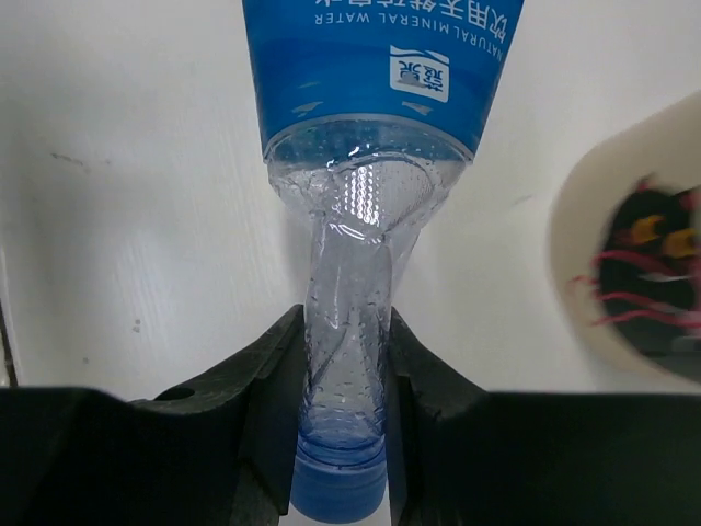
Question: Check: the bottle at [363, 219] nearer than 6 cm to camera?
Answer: No

